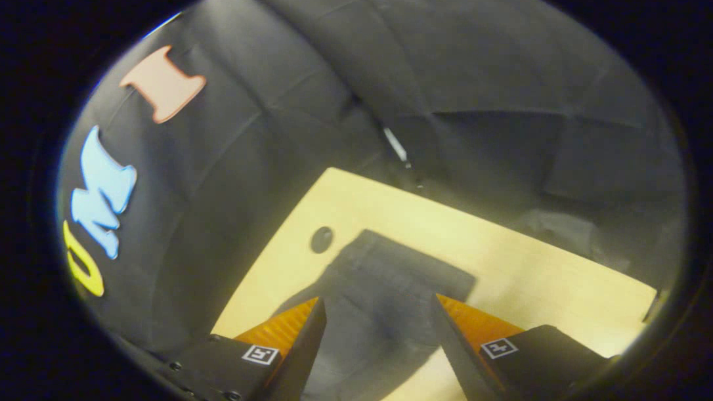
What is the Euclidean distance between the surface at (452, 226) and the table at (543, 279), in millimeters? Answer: Roughly 146 millimeters.
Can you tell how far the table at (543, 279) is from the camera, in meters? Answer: Roughly 0.150 meters.
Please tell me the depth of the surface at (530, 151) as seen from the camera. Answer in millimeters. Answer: Roughly 309 millimeters.
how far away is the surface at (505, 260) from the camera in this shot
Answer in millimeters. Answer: Roughly 191 millimeters.
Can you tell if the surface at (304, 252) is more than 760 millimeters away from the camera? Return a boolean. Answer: False
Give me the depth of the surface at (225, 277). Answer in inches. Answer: Roughly 19.8 inches.
